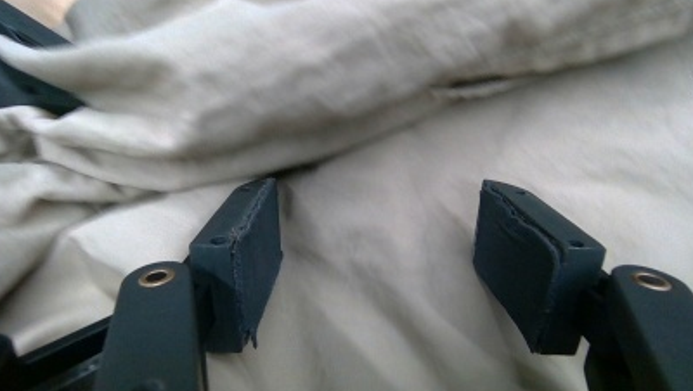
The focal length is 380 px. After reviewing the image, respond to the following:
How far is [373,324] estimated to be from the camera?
99mm

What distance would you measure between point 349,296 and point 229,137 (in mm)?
58

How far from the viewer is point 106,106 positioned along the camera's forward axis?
0.362ft

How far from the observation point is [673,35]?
0.14m

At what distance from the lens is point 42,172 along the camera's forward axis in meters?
0.11

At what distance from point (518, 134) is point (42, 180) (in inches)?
5.84

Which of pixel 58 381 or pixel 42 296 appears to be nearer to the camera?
pixel 58 381

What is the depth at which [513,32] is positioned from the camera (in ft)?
0.43

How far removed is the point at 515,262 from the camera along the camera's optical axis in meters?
0.08

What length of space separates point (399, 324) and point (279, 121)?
72mm

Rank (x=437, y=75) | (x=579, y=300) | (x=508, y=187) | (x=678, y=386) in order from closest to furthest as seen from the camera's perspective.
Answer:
(x=678, y=386) < (x=579, y=300) < (x=508, y=187) < (x=437, y=75)

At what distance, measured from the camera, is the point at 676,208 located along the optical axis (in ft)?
0.33

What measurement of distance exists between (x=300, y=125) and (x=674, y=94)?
0.427 feet

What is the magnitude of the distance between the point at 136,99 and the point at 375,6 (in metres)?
0.08

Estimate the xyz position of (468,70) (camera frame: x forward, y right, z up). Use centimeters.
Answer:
(13.1, 4.3, 4.4)

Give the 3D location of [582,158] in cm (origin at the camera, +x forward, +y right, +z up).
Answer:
(11.5, 7.3, 1.1)

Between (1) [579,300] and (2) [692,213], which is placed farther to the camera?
(2) [692,213]

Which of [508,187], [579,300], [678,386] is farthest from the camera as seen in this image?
[508,187]

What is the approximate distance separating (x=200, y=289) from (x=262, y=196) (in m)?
0.03

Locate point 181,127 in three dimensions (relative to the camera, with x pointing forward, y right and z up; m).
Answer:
(0.106, -0.047, 0.019)

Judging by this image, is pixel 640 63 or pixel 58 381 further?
pixel 640 63

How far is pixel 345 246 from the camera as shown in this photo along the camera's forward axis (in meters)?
0.11

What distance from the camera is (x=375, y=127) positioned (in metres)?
0.13
